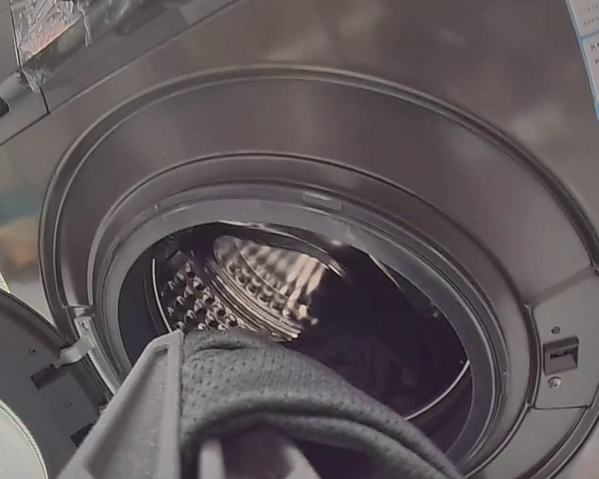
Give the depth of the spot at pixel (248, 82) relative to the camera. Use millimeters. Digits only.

188

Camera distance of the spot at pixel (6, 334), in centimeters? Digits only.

28.1

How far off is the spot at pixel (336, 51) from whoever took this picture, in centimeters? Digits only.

17.0

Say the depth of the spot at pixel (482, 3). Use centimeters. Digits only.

14.6

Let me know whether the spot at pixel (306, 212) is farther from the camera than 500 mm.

No

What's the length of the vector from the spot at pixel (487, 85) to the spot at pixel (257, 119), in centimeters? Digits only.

11.4

